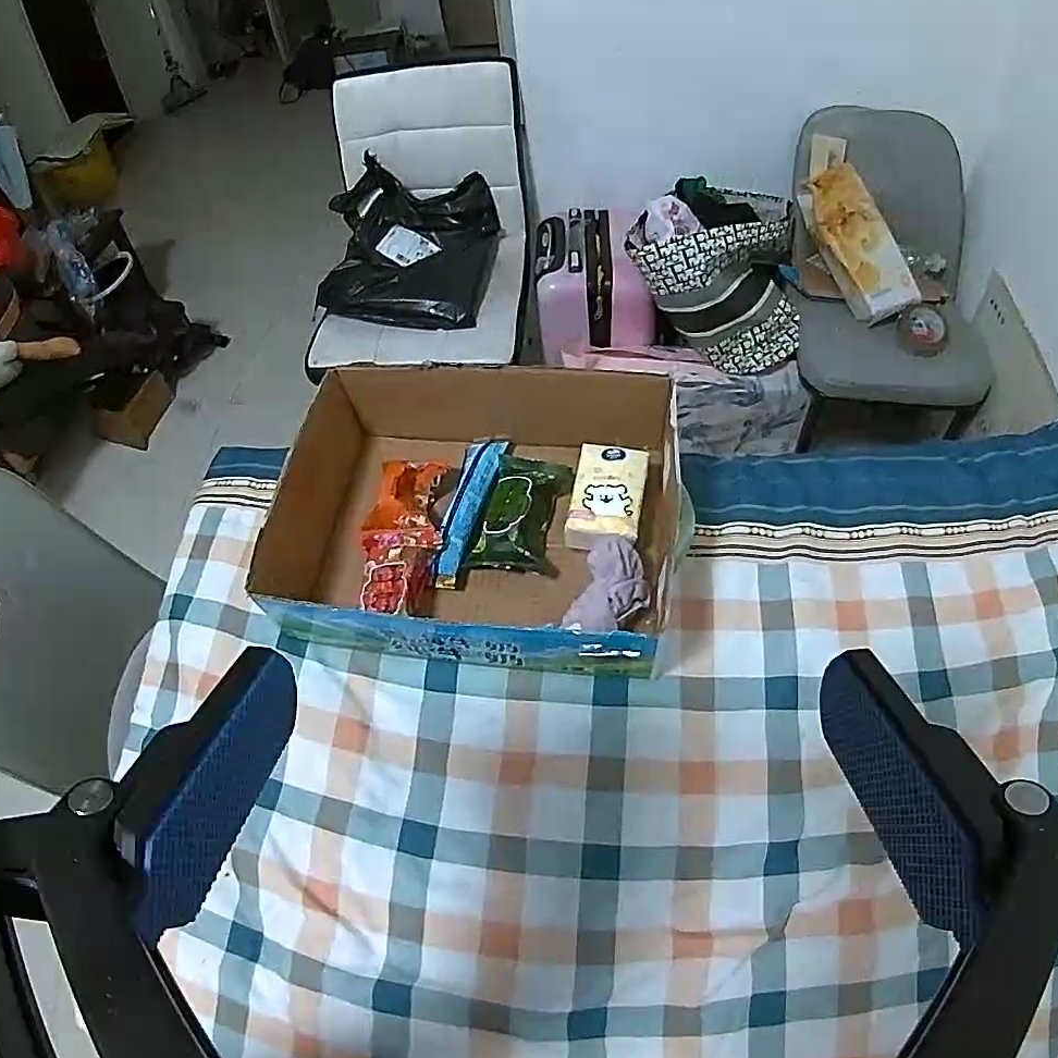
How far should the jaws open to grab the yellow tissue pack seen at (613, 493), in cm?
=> 6.1 cm
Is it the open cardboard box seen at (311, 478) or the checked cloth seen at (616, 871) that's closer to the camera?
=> the checked cloth
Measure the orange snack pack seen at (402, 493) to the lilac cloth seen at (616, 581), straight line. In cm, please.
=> 21.4 cm
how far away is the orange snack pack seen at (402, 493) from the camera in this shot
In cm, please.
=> 60.5 cm
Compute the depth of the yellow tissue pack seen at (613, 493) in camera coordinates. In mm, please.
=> 578 mm
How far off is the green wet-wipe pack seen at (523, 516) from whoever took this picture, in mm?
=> 576 mm
